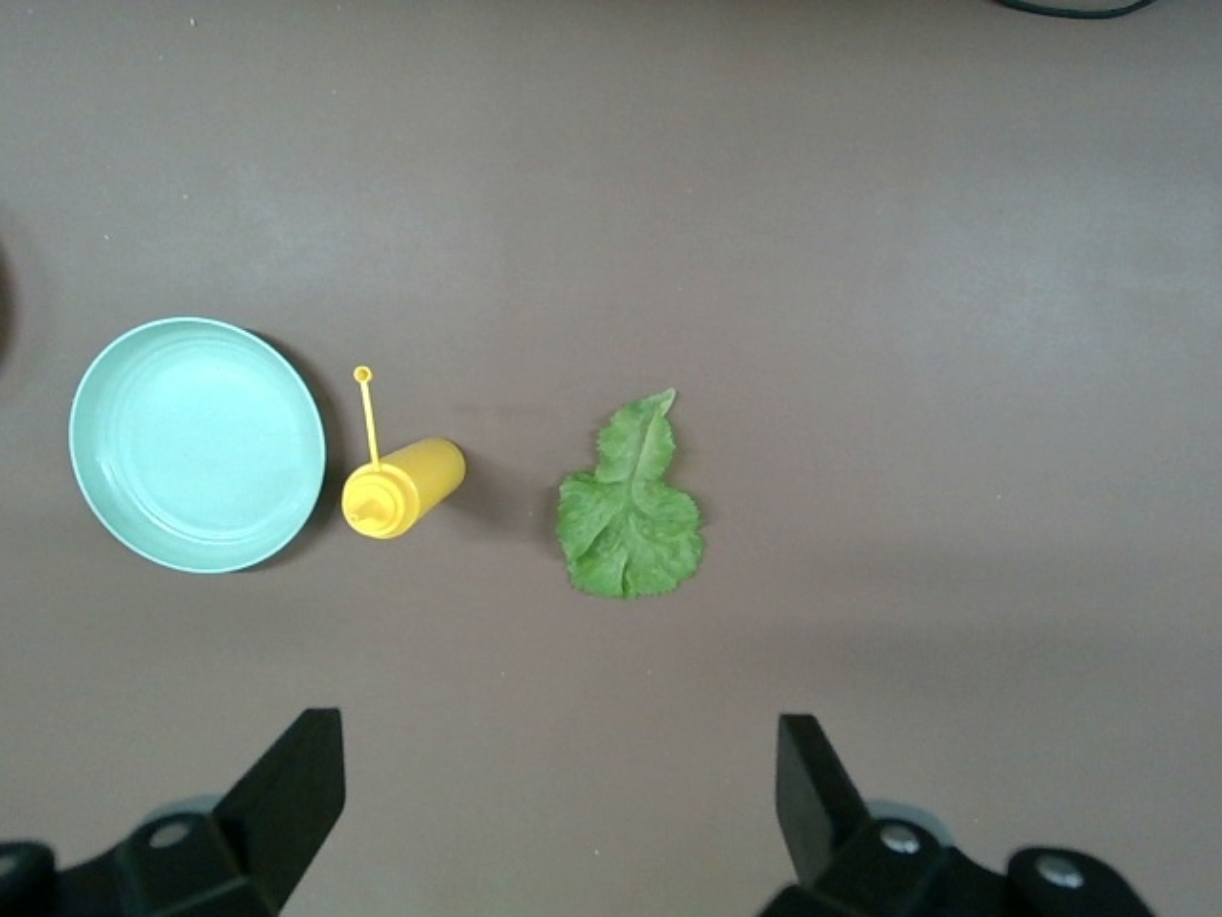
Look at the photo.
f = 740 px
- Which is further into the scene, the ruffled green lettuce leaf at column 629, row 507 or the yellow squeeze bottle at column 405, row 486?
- the ruffled green lettuce leaf
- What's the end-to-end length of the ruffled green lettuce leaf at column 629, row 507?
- 14.1 cm
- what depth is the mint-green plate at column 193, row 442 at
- 58.5 cm
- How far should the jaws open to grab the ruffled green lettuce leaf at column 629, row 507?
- 9.7 cm
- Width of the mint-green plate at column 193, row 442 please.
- 20.0 cm
